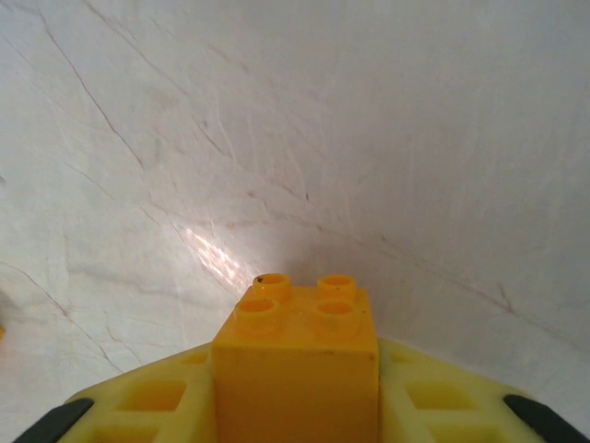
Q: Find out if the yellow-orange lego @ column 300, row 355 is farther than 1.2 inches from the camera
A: yes
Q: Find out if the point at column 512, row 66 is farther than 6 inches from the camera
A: no
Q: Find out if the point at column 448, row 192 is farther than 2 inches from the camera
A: yes
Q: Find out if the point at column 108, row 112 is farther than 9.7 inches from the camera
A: no
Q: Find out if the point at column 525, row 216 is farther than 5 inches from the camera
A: no
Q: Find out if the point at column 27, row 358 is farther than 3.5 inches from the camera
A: yes
